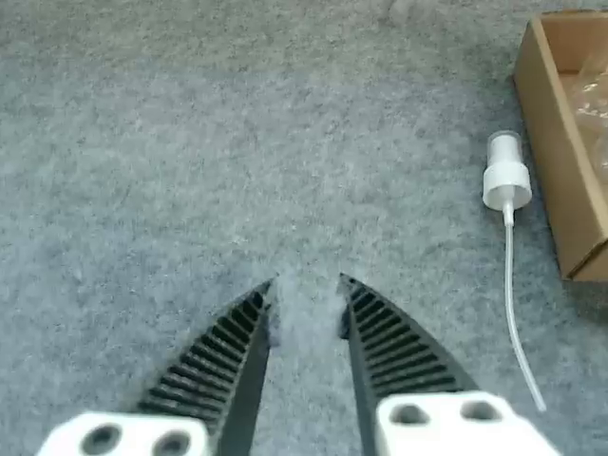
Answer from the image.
(1) please estimate depth for the spot at (577, 235)
No need to be exact.
Solution: 7in.
(2) please estimate depth for the bare grey desk seen at (143, 142)
No need to be exact.
Solution: 11in.
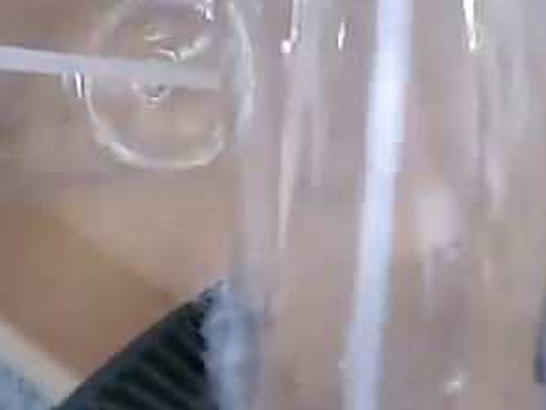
(3) please estimate depth for the spot at (49, 352)
No need to be exact.
Solution: 5in.
(4) please estimate depth for the spot at (184, 403)
No need to be exact.
Solution: 4in.
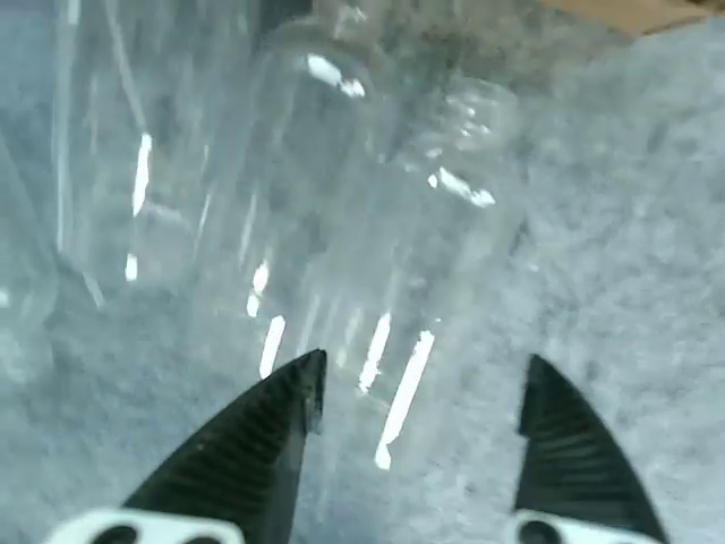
(5) please estimate depth for the spot at (372, 312)
No need to be exact.
Solution: 7in.
(6) please estimate depth for the spot at (249, 42)
No need to be exact.
Solution: 6in.
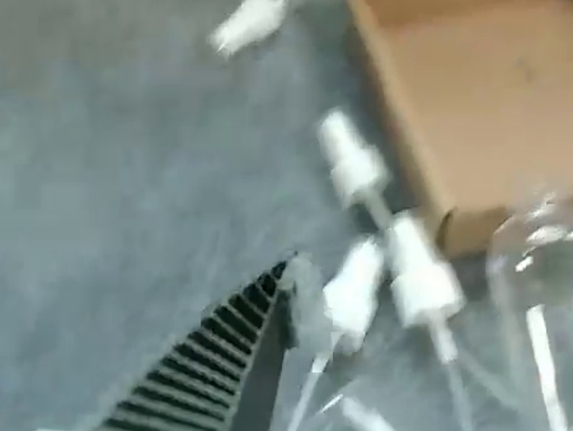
(7) please estimate depth for the cardboard box seen at (526, 75)
No need to be exact.
Solution: 12in.
(8) please estimate depth for the spot at (236, 85)
No need to be exact.
Solution: 12in.
